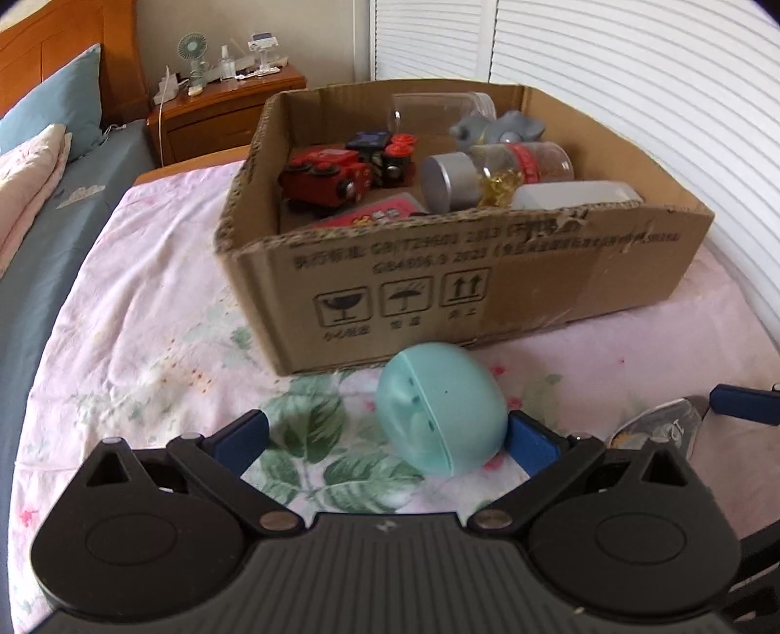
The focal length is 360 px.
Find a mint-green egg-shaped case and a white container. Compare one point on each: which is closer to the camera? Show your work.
Mint-green egg-shaped case: at (441, 407), depth: about 13.2 cm
White container: at (575, 194), depth: about 17.2 cm
Comparison: 13.2 < 17.2
Closer to the camera: mint-green egg-shaped case
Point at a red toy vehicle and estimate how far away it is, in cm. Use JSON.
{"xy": [323, 177], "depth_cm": 19.3}
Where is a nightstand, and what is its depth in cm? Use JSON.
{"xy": [224, 110], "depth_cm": 81.4}
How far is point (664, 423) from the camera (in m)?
0.141
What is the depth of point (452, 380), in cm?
13.8
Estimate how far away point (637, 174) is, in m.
0.190
